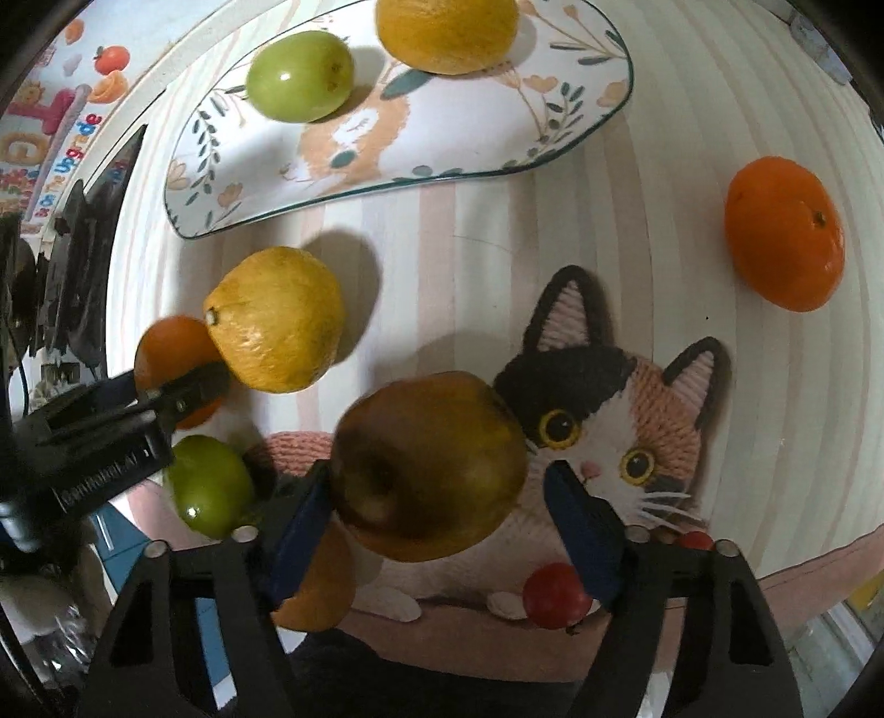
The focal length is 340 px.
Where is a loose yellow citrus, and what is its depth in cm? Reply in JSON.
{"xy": [274, 318], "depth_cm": 10.3}
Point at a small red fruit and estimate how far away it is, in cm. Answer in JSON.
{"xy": [553, 595], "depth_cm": 11.3}
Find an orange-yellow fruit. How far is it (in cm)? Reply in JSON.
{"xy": [321, 586], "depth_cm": 11.7}
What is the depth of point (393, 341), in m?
0.143
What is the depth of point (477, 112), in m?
0.116
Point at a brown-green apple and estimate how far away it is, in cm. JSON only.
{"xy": [429, 464], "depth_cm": 8.7}
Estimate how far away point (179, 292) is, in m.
0.184
